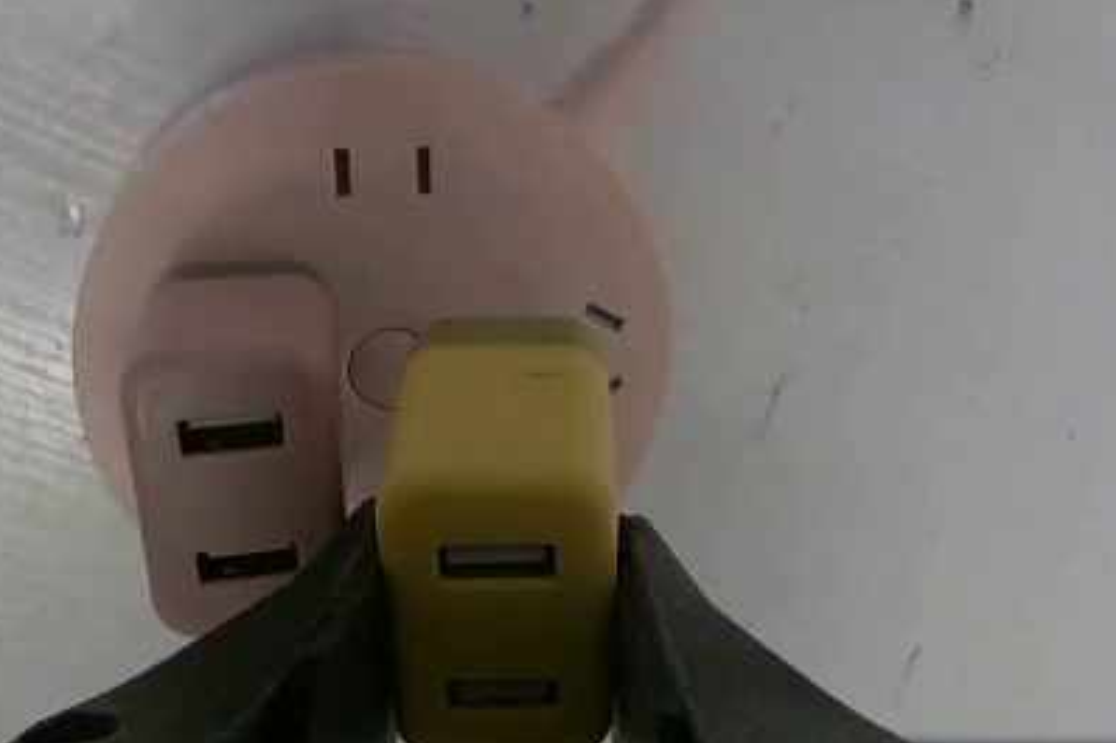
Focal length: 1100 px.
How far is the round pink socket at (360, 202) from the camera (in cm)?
15.6
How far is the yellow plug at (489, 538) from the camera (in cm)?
12.1
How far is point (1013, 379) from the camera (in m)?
0.249
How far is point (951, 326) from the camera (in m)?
0.239
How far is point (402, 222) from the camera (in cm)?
15.5
